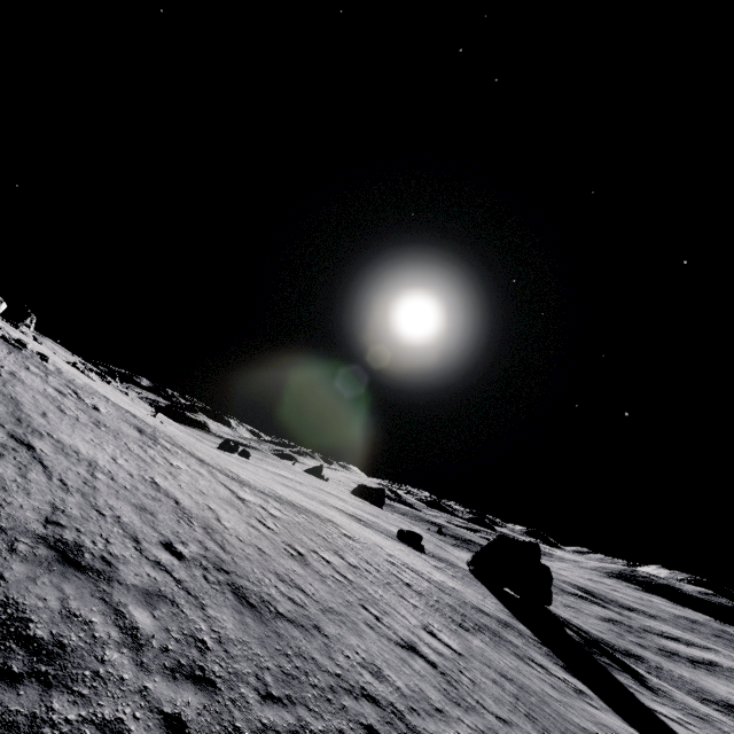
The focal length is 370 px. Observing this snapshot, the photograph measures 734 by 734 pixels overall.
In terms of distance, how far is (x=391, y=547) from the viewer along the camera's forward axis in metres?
30.9

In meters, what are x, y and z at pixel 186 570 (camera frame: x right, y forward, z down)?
(-4.53, 9.20, 5.10)

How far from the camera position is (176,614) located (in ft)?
24.5

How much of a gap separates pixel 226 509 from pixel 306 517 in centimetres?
886

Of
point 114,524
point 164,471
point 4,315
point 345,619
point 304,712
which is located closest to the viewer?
point 304,712

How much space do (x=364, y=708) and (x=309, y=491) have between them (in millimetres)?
41381

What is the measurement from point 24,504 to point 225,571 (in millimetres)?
4975

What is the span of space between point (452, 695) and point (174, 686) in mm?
8389

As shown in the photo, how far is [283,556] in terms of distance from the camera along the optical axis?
1382cm

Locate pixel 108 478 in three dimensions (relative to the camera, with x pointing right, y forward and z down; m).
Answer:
(-8.31, 11.80, 3.59)

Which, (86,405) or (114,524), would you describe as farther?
(86,405)

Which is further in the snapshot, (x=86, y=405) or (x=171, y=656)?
(x=86, y=405)

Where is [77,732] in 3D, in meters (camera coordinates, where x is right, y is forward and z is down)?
(-3.56, 4.51, 4.49)

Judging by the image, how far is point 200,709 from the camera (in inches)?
225

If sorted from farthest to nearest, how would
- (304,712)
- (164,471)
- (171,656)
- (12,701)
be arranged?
(164,471) → (304,712) → (171,656) → (12,701)

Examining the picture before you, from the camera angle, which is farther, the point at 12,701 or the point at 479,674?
the point at 479,674

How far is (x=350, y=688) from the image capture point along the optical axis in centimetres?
827

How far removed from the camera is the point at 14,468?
936 centimetres

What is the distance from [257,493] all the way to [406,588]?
10.0 m

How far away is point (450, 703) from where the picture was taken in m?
10.0

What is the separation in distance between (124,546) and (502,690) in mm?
13531

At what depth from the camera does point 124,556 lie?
8.36 meters

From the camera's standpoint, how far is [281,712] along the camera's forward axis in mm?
6535
